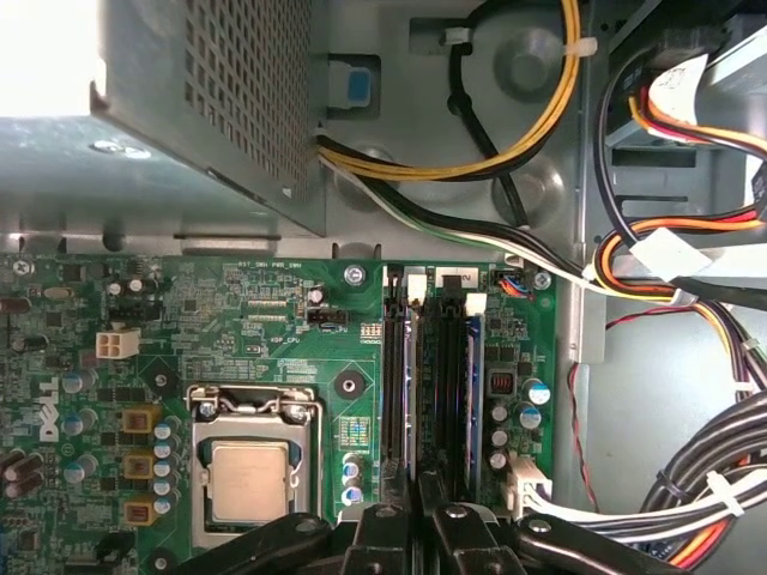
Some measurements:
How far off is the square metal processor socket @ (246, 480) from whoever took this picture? 18.3 cm
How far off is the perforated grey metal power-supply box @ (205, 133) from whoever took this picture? 7.0 cm
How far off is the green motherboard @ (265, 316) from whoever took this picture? 18.7 cm
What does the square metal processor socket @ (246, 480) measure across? 3.0 cm
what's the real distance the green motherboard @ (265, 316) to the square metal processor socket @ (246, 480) 6.4 cm
